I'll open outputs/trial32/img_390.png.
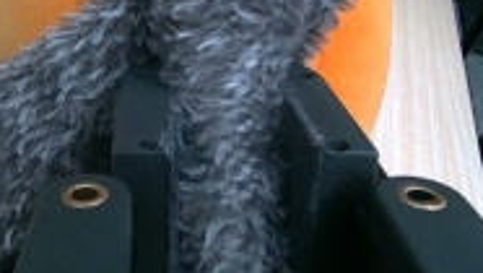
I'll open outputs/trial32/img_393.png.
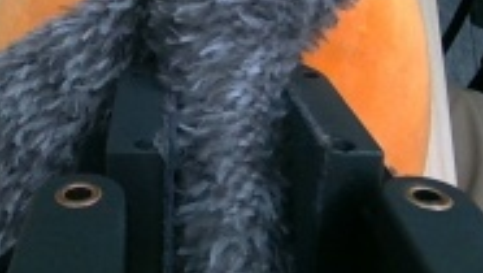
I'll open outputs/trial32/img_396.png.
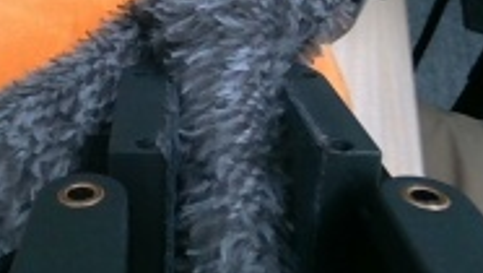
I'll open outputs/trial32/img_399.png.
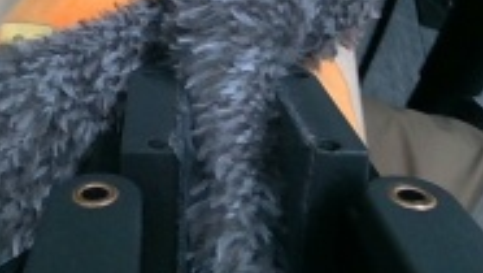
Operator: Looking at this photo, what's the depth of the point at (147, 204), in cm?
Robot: Roughly 7.8 centimetres from the viewpoint.
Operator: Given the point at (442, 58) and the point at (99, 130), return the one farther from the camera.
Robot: The point at (442, 58) is more distant.
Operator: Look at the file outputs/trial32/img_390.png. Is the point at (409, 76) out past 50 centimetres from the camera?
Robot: nope
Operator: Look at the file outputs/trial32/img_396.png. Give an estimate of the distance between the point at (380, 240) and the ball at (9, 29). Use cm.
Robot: About 8.1 centimetres, straight-line.
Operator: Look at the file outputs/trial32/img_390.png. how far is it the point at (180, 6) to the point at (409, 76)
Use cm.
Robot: Estimated: 19.6 centimetres.
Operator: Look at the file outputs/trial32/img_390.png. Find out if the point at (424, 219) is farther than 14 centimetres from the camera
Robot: nope
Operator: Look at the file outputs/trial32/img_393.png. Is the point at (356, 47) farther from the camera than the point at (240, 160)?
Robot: yep
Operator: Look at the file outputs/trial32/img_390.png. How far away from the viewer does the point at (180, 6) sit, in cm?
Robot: The point at (180, 6) sits about 9.1 centimetres away.
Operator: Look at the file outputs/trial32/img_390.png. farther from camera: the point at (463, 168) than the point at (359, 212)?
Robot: yep
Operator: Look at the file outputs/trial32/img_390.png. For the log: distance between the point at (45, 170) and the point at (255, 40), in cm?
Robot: approx 4.2 centimetres
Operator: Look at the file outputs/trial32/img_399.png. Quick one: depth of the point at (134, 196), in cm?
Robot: Looks like 7.1 centimetres.
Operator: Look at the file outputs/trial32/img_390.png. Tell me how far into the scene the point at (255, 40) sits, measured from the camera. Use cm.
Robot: It's roughly 9.3 centimetres from the lens.
